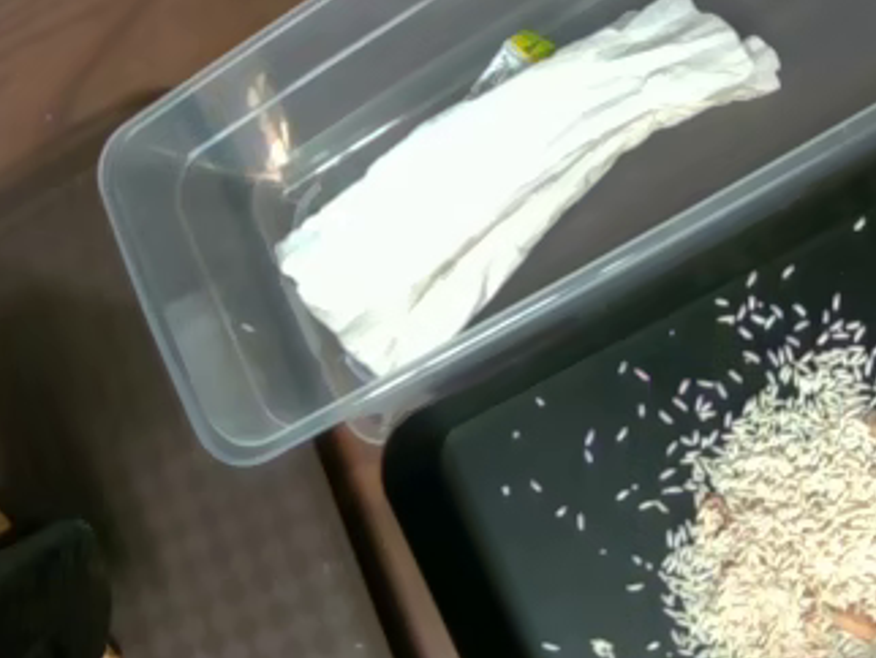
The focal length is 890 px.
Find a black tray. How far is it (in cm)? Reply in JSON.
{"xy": [529, 575], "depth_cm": 36.5}
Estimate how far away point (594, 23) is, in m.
0.36
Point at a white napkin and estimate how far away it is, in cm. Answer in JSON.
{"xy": [403, 256], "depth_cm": 35.0}
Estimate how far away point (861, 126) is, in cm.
26.1
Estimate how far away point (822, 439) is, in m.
0.34
